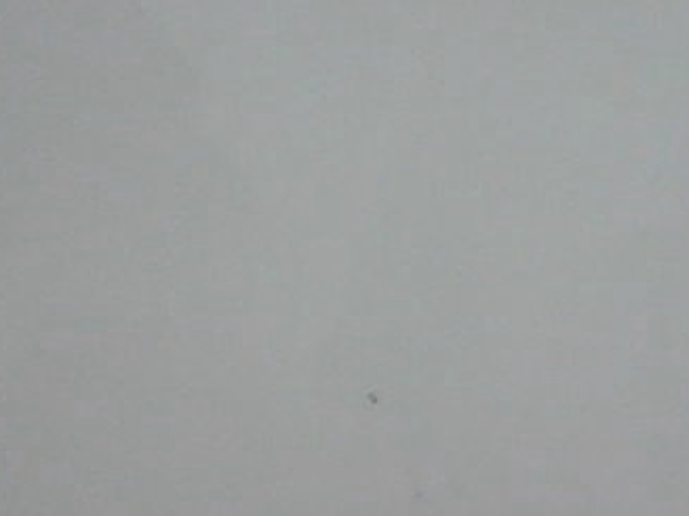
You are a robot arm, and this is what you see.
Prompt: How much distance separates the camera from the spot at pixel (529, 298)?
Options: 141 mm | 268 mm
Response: 268 mm

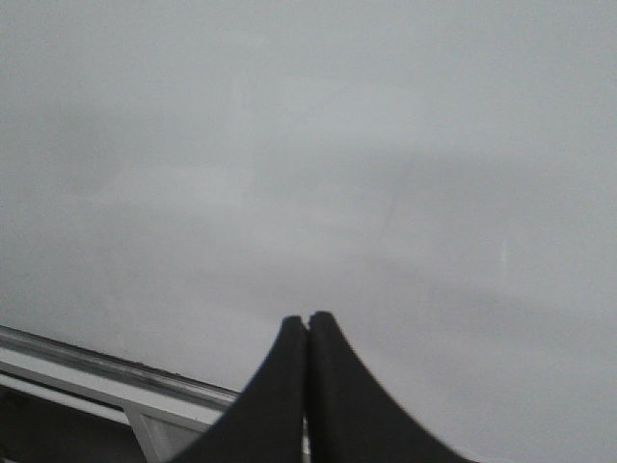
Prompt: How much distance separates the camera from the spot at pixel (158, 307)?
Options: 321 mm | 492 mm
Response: 321 mm

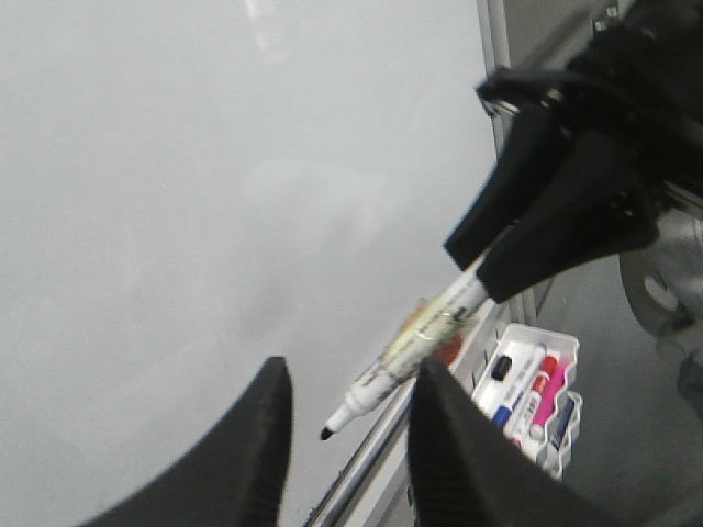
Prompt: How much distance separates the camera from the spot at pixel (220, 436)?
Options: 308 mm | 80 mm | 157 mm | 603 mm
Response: 80 mm

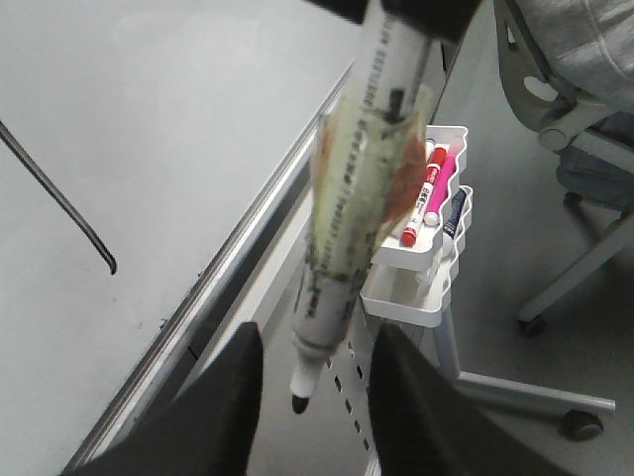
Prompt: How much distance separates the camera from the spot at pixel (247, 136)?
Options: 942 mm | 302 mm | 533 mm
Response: 302 mm

